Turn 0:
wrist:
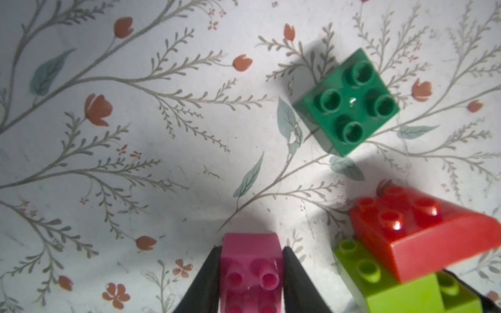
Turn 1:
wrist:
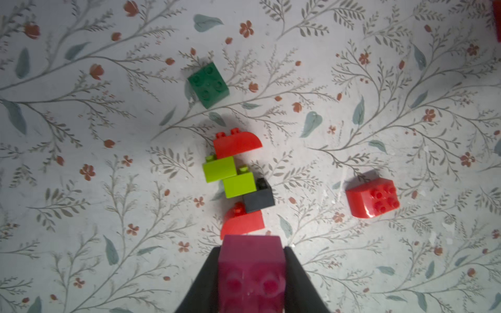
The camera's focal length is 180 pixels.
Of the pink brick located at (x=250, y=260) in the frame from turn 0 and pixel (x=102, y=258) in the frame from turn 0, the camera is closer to the pink brick located at (x=250, y=260) in the frame from turn 0.
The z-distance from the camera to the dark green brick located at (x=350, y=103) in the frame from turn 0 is 3 inches.
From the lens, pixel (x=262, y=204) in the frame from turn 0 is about 4 inches away.
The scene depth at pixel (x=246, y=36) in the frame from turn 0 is 3 inches.
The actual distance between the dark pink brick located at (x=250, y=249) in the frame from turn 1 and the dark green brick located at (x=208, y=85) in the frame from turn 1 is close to 6 inches.
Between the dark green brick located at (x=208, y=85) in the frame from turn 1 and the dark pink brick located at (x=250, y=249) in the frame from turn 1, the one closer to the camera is the dark pink brick.
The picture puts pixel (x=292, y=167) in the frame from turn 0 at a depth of 4 inches.
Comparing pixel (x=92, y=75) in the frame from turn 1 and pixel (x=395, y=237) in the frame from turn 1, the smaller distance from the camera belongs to pixel (x=92, y=75) in the frame from turn 1.
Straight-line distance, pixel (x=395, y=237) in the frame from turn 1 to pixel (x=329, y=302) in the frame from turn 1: 4 inches.
